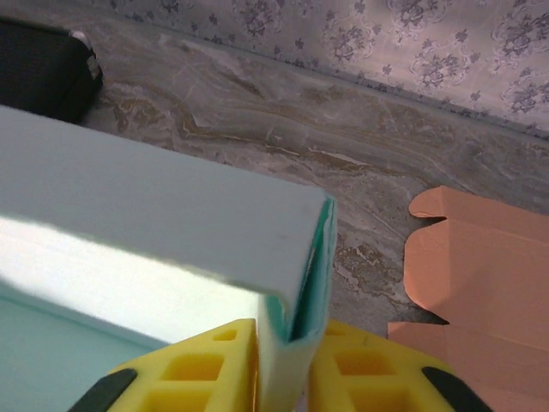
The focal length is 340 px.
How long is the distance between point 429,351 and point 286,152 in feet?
0.752

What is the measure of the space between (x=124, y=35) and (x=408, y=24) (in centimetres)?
34.3

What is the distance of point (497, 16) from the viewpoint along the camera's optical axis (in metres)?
0.340

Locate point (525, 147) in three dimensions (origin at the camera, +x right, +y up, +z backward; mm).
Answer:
(308, 73, -409)

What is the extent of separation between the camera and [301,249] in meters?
0.078

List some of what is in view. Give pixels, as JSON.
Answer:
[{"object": "doubled-over teal side wall", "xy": [300, 335]}]

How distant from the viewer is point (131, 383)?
6.0 centimetres

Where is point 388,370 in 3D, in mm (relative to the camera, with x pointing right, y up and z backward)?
(23, -34, -68)

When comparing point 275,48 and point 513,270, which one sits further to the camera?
point 275,48

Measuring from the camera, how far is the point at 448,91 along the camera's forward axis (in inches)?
16.63

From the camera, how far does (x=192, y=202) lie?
84 millimetres

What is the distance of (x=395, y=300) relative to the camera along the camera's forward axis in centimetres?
30.1

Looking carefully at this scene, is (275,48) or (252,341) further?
(275,48)

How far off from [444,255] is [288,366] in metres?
0.289

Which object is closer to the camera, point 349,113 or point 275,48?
point 349,113

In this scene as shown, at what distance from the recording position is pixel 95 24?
1.397 feet

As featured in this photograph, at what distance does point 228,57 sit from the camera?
0.423m

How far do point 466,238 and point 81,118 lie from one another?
0.409 m
